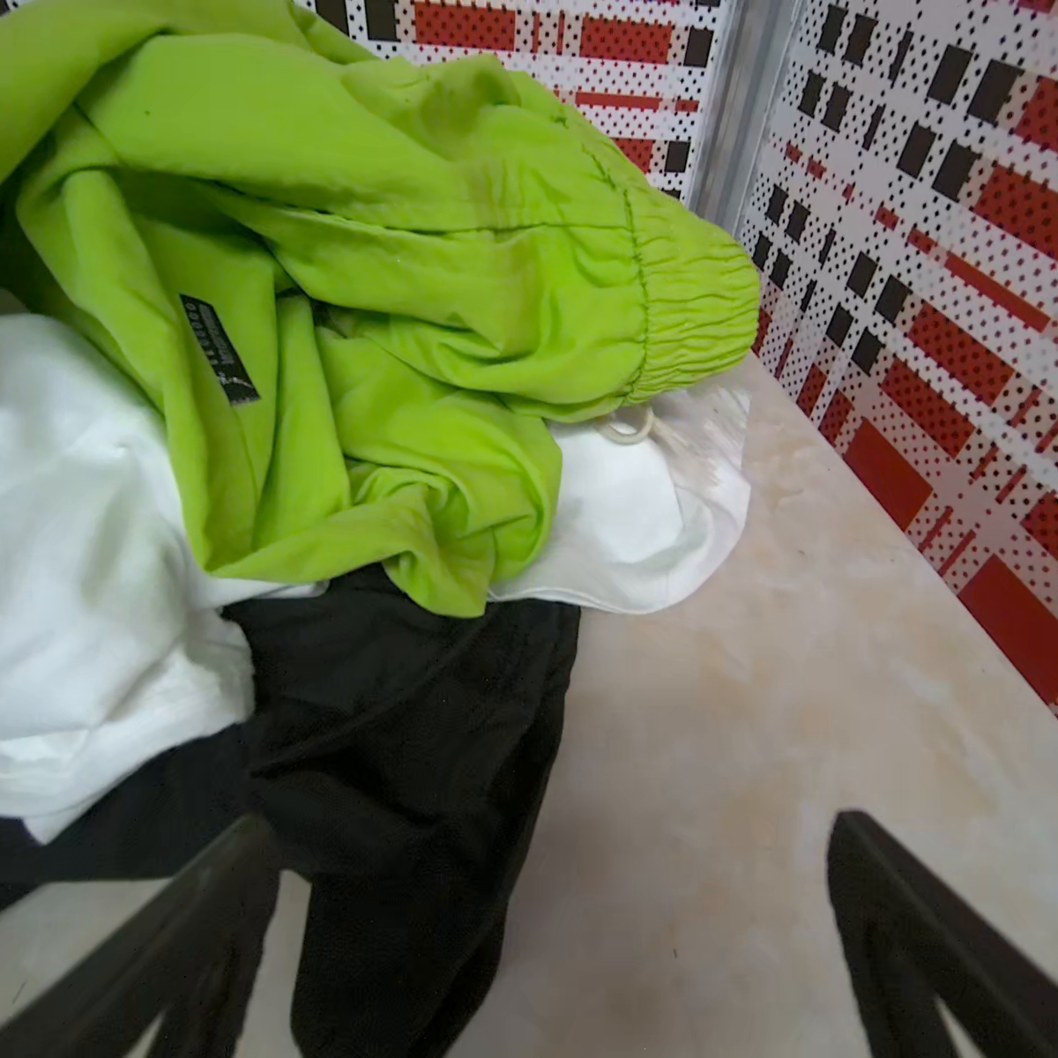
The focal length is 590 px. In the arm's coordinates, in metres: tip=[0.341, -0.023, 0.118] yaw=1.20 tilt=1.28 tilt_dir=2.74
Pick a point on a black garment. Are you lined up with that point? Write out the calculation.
Black garment: pixel (417, 732)
Spot straight below the gripper: (517, 1001)
Error right in the picture ≈ -0.034 m
Error up in the picture ≈ 0.054 m
Picture right, in the arm's axes = (cos(yaw), sin(yaw)) = (cos(1.20), sin(1.20)) = (0.362, 0.932)
Picture up, in the arm's axes = (-sin(yaw), cos(yaw)) = (-0.932, 0.362)
Move = error right × picture right + error up × picture up = -0.034 × (0.362, 0.932) + 0.054 × (-0.932, 0.362) = (-0.063, -0.012) m
New position = tip + move = (0.341, -0.023) + (-0.063, -0.012) = (0.278, -0.035) m
Length of the move = √((-0.063)² + (-0.012)²) = 0.064 m
Lined up (within 0.02 m)? 0.064 ≥ 0.02, so no
